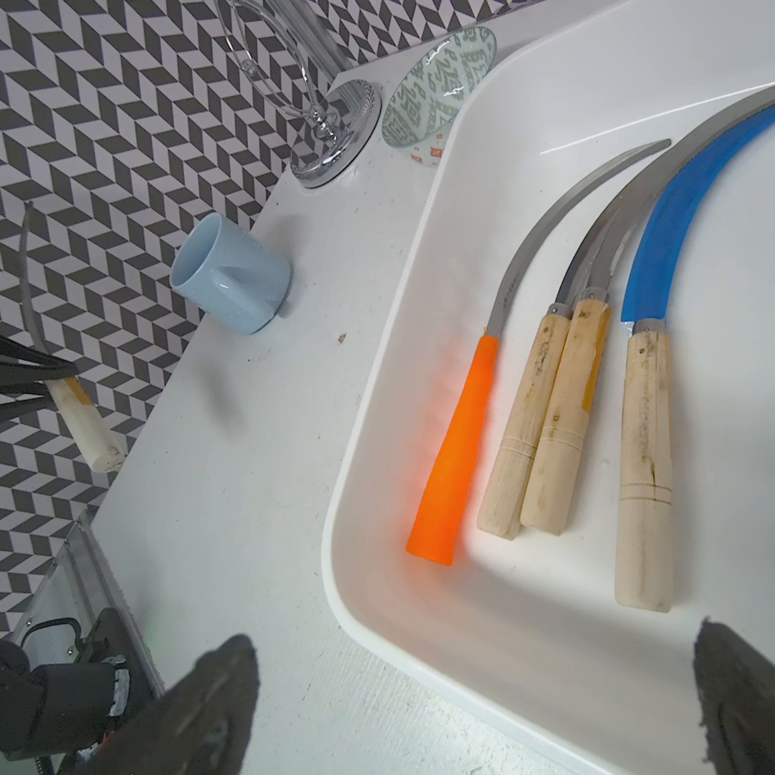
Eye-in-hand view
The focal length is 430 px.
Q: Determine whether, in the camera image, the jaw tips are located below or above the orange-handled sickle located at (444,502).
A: below
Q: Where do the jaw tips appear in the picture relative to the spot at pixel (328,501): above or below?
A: below
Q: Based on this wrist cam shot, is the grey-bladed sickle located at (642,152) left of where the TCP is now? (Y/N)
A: N
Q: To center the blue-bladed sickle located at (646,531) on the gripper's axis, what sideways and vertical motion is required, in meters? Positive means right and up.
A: 0.087, -0.044
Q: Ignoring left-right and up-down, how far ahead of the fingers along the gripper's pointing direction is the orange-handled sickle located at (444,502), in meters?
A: 0.146
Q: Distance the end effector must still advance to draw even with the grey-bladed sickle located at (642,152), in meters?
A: 0.272
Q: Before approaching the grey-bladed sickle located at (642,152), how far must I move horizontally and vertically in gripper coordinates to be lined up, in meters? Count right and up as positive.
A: 0.132, 0.098
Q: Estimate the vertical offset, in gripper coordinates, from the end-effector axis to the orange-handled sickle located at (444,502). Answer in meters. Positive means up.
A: -0.080
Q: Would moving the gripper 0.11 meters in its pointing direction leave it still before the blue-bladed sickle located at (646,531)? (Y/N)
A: N
